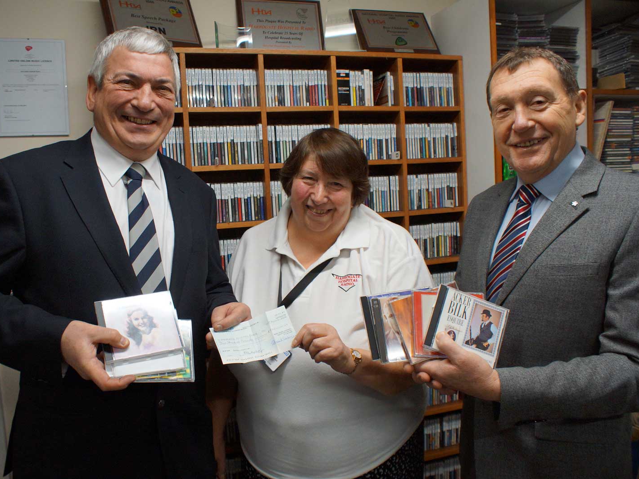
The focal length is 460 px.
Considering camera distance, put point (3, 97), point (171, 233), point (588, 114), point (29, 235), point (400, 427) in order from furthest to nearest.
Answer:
point (588, 114) > point (3, 97) > point (400, 427) > point (171, 233) > point (29, 235)

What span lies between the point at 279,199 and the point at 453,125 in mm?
1362

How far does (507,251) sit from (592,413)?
501mm

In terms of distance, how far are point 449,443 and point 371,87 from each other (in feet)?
8.11

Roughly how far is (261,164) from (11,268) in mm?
1756

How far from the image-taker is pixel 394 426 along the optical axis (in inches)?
67.6

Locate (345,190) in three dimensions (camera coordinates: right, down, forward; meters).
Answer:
(0.10, -0.19, 1.82)

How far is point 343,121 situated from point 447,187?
87cm

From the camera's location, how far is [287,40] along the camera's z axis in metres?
2.96

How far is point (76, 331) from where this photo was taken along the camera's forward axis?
1125 mm

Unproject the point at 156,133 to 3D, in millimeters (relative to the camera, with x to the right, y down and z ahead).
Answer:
(-512, -332, 1436)

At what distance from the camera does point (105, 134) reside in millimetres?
1411

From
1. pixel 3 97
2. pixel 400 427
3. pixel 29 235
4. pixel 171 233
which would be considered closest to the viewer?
pixel 29 235

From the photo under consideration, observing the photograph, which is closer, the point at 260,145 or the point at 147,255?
the point at 147,255

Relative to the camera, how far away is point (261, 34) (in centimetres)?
291

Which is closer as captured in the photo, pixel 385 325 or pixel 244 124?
pixel 385 325

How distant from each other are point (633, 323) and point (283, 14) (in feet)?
8.71

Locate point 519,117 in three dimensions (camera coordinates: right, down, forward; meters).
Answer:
(0.60, -0.37, 1.41)

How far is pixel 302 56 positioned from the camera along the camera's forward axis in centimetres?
289

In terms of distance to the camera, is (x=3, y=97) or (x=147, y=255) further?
(x=3, y=97)

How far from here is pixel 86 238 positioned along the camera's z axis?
50.4 inches

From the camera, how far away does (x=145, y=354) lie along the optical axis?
3.79 ft

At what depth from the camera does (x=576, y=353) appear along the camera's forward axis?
1.35 meters
